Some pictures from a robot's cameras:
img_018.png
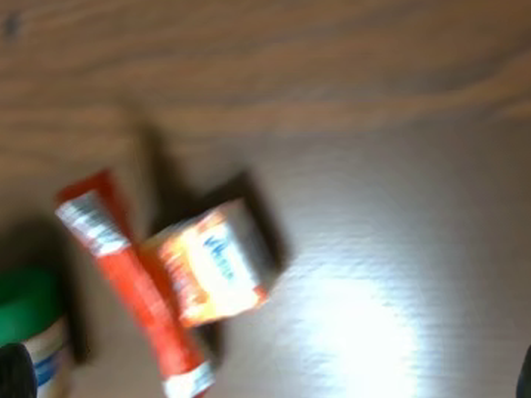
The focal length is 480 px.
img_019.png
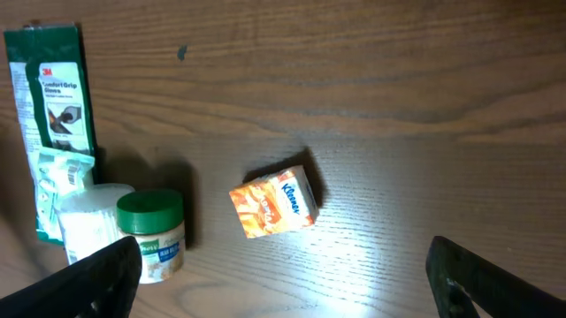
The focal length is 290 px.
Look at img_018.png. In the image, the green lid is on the left.
